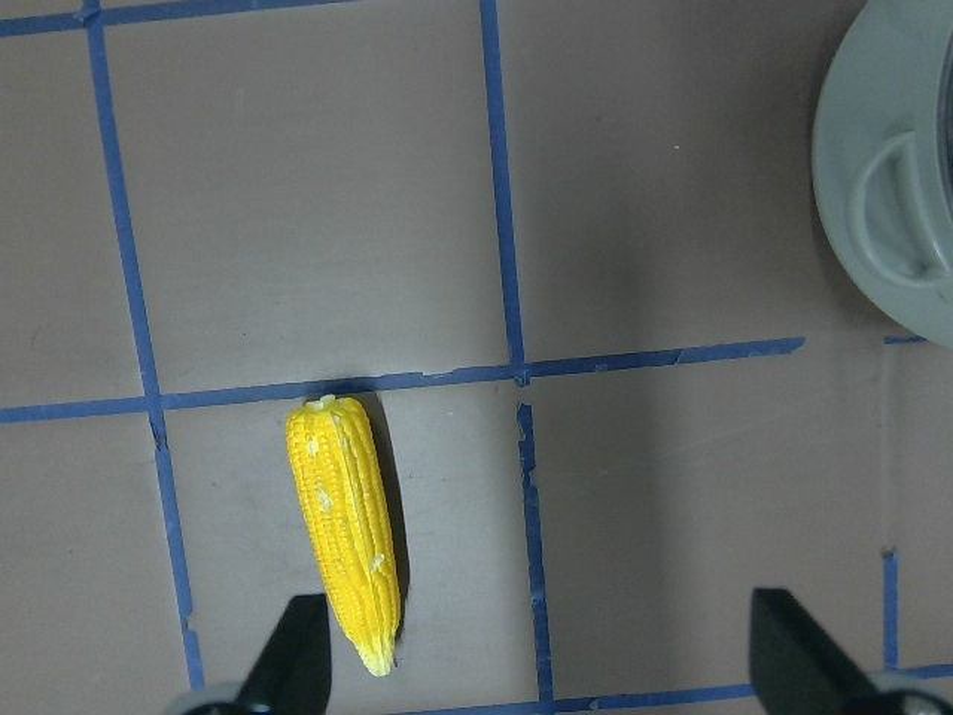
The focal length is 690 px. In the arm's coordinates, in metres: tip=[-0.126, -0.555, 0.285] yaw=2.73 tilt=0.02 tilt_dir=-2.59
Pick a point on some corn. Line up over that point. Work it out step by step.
Corn: pixel (332, 455)
Going straight down, the gripper lands at: (498, 404)
Gap right in the image ≈ -0.099 m
Gap up in the image ≈ -0.020 m
Image right, in the arm's axes = (cos(yaw), sin(yaw)) = (cos(2.73), sin(2.73)) = (-0.916, 0.400)
Image up, in the arm's axes = (-sin(yaw), cos(yaw)) = (-0.400, -0.916)
Move = gap right × image right + gap up × image up = -0.099 × (-0.916, 0.400) + (-0.020) × (-0.400, -0.916) = (0.099, -0.021) m
Goal = tip + move = (-0.126, -0.555) + (0.099, -0.021) = (-0.027, -0.576) m
Distance to move = √(0.099² + (-0.021)²) = 0.101 m
Lined up before moving (within 0.02 m)? 0.101 ≥ 0.02, so no
